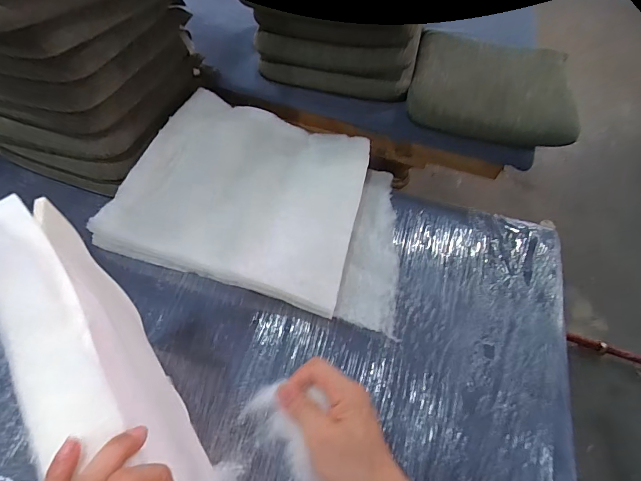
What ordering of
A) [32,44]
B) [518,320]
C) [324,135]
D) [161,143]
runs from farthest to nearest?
[324,135]
[161,143]
[518,320]
[32,44]

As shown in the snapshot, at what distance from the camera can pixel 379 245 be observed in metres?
0.923

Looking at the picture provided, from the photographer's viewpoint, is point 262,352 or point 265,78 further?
point 265,78

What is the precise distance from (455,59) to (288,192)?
0.640 meters

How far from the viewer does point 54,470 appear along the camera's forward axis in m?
0.253

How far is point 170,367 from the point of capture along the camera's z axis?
74.0cm

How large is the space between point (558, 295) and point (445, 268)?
0.263m

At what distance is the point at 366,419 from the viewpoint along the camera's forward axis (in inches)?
13.58

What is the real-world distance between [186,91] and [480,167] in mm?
838

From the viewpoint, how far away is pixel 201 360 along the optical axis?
2.476 ft

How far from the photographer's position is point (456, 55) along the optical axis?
1.095 metres

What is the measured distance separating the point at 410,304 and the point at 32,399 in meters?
0.707

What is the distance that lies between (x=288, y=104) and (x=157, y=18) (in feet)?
1.255

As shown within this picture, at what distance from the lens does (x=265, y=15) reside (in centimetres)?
100.2

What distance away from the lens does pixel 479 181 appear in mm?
1955

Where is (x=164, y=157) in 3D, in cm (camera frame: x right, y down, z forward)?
(-37.9, -20.0, 91.7)

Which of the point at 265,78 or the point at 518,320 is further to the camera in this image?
the point at 265,78

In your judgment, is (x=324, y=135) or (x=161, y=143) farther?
(x=324, y=135)

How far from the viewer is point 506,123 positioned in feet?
3.062

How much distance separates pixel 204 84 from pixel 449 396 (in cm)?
101.8

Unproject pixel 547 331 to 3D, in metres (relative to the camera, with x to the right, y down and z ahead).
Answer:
(0.496, 0.199, 0.826)

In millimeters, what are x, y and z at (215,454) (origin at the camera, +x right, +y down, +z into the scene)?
(-187, 379, 672)

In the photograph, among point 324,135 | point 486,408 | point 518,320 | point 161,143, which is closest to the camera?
point 486,408
